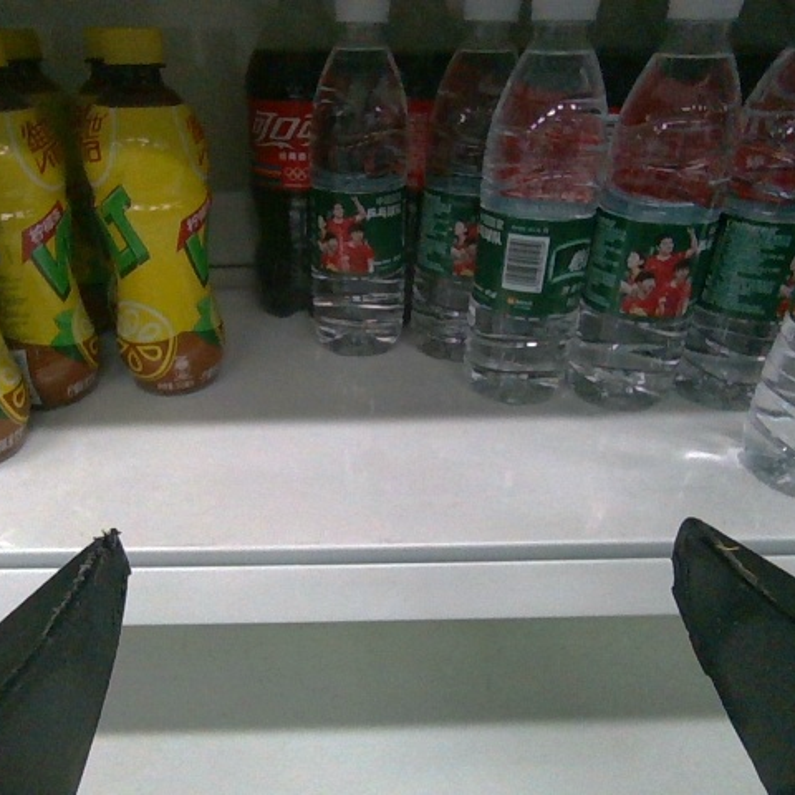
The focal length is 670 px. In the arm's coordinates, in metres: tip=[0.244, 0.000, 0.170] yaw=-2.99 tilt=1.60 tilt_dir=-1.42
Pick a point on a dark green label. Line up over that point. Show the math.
Dark green label: pixel (532, 260)
Going straight down, the gripper lands: below the image
Gap right in the image ≈ 0.098 m
Gap up in the image ≈ 0.276 m
Image right, in the arm's axes = (cos(yaw), sin(yaw)) = (cos(-2.99), sin(-2.99)) = (-0.989, -0.151)
Image up, in the arm's axes = (-sin(yaw), cos(yaw)) = (0.151, -0.989)
Move = gap right · image right + gap up · image up = 0.098 · (-0.989, -0.151) + 0.276 · (0.151, -0.989) = (-0.055, -0.288) m
Goal = tip + move = (0.244, 0.000) + (-0.055, -0.288) = (0.189, -0.288) m
Length of the move = √((-0.055)² + (-0.288)²) = 0.293 m
Lined up before moving (within 0.02 m)? 0.293 ≥ 0.02, so no
